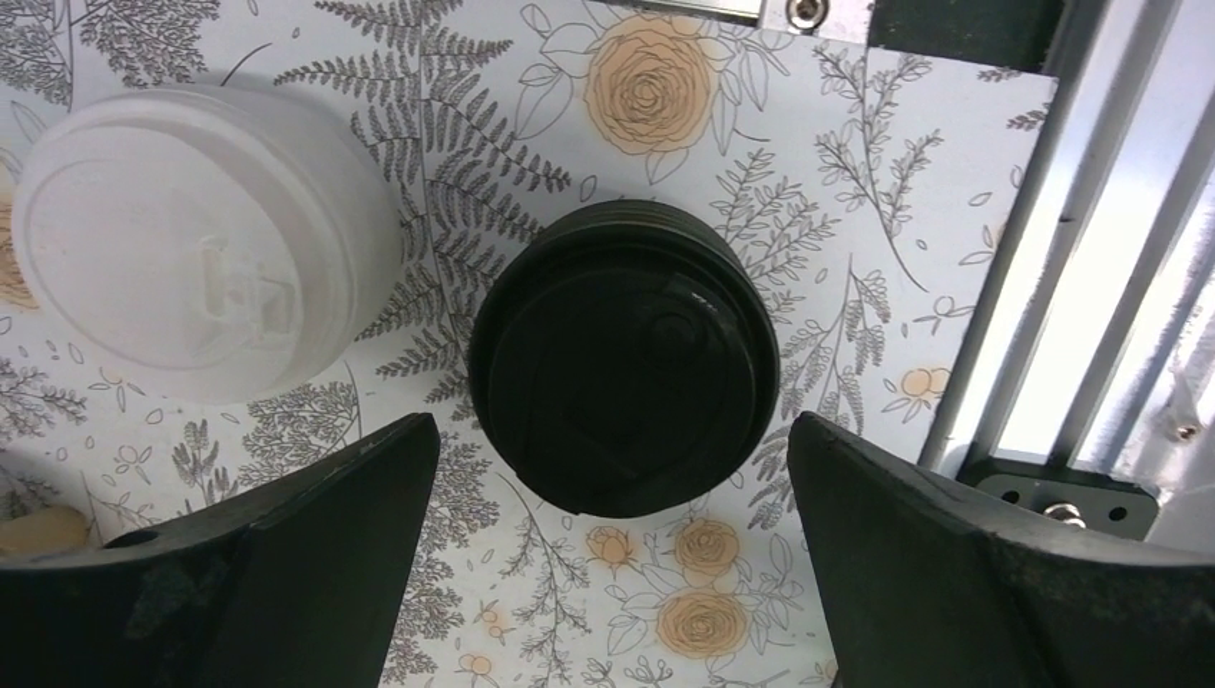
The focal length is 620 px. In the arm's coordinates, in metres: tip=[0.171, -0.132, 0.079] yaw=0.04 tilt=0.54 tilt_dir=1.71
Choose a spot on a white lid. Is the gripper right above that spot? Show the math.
White lid: pixel (154, 257)
Going straight down, the gripper lands at: (614, 398)
Error right in the picture ≈ -0.122 m
Error up in the picture ≈ 0.038 m
Picture right, in the arm's axes = (cos(yaw), sin(yaw)) = (cos(0.04), sin(0.04)) = (0.999, 0.040)
Picture up, in the arm's axes = (-sin(yaw), cos(yaw)) = (-0.040, 0.999)
Move = error right · picture right + error up · picture up = -0.122 · (0.999, 0.040) + 0.038 · (-0.040, 0.999) = (-0.123, 0.033) m
New position = tip + move = (0.171, -0.132) + (-0.123, 0.033) = (0.048, -0.099) m
Distance to move = √((-0.123)² + 0.033²) = 0.127 m
Lined up (within 0.02 m)? 0.127 ≥ 0.02, so no
